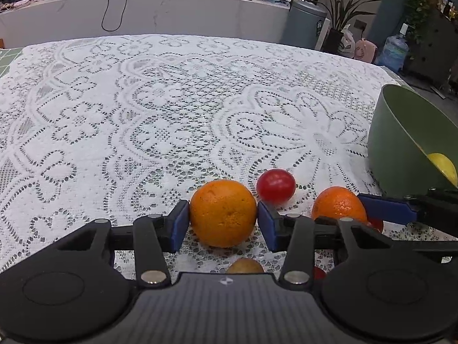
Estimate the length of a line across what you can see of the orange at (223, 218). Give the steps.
Physical size ≈ 4.2 cm
Edge pixels: (223, 180), (223, 247)
Size in pixels = 247 − 180 = 67 px
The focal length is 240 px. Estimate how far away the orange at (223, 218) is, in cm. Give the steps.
Distance from the camera = focal length × physical size ÷ size in pixels = 240 × 4.2 ÷ 67 = 15.0 cm
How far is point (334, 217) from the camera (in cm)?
15.7
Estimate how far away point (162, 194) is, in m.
0.19
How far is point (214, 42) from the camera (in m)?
0.44
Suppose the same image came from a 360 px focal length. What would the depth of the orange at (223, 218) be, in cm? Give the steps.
Distance from the camera = focal length × physical size ÷ size in pixels = 360 × 4.2 ÷ 67 = 22.6 cm
